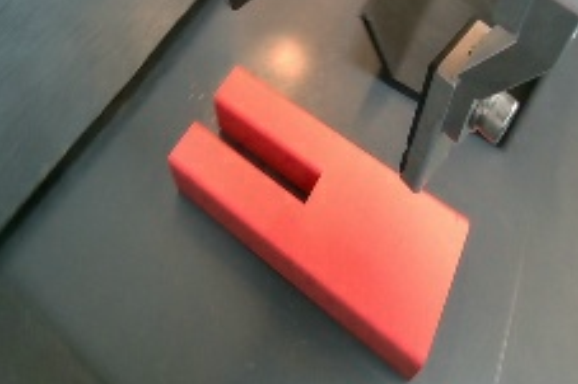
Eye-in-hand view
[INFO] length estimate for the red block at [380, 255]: 14.9 centimetres
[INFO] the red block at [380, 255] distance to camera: 19.4 centimetres
